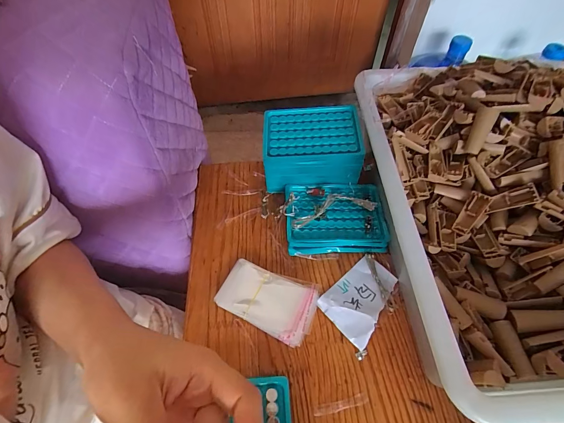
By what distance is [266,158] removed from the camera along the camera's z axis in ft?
1.298

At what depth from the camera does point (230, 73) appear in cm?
123.0

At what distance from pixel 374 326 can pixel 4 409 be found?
32.6 cm

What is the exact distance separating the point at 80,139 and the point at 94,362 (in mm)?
198

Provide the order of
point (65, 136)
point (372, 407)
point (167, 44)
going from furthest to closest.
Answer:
point (167, 44) > point (372, 407) > point (65, 136)

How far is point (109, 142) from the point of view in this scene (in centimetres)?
28.0

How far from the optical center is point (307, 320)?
0.345 metres

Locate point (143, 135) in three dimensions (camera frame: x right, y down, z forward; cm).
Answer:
(-13.4, -7.4, 29.6)

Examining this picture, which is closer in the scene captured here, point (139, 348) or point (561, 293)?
point (139, 348)

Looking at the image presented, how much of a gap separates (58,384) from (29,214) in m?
0.150

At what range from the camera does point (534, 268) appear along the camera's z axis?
305 millimetres

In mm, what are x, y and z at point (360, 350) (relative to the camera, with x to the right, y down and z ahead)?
(86, 154, 336)

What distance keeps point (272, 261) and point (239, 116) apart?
1.021 metres

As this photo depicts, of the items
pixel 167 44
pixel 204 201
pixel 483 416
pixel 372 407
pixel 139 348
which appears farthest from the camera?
pixel 204 201

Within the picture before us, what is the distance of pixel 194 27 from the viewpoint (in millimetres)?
1130

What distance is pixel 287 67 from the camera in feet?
4.016

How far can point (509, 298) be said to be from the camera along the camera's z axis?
1.007ft

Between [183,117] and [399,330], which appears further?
[183,117]

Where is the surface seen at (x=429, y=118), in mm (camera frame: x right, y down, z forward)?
(169, -106, 348)

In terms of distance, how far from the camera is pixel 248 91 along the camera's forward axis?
1.275 metres

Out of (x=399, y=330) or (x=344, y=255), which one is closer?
(x=399, y=330)

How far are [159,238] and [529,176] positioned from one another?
424 mm

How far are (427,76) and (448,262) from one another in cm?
24.5
